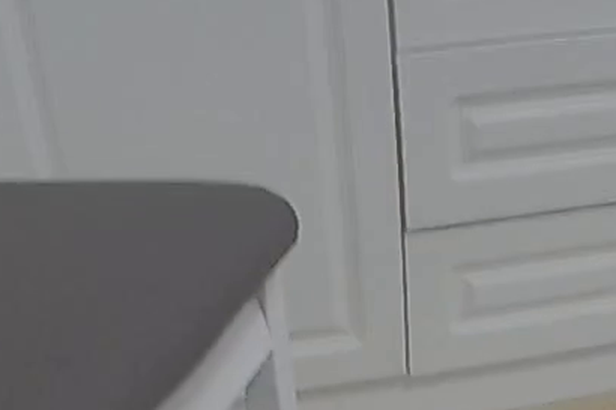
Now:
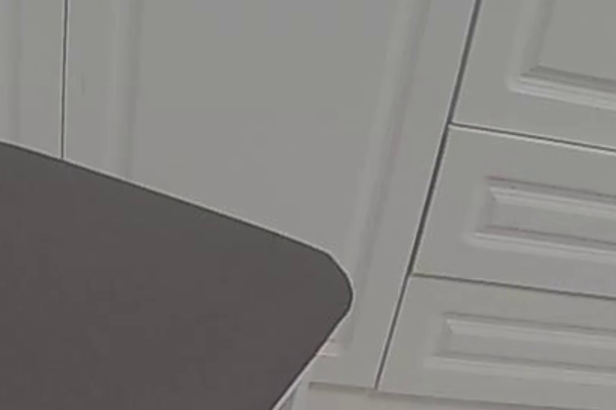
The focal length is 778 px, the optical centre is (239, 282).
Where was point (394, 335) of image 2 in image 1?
[409, 307]
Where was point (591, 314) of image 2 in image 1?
out of view
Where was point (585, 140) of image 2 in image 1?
[548, 30]
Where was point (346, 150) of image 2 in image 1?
[293, 113]
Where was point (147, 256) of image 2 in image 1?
[46, 235]
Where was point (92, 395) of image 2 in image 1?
out of view
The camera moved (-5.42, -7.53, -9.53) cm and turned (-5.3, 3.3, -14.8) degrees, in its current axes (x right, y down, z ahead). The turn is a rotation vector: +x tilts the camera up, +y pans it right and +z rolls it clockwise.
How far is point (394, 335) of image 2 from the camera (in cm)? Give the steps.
Same point in image 1: (409, 307)
Lens distortion: small
Without the rotation = (409, 307) rotated by (5.3, -3.3, 14.8) degrees = (360, 272)
Disparity in y = 272 - 335 = -63 px
Pixels from centre = 272 - 282 = -10 px
Depth = (focal length · move down - pixels from centre · move ahead) / disparity = (778 · (-7.53) - (-10) · (-9.53)) / (-63) = (-5858.34 - 95.3) / (-63) = -5953.64 / (-63) = 94.5 cm
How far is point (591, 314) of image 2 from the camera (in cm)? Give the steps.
Same point in image 1: out of view, so can't triangulate
Depth by eye ≈ 91.6 cm
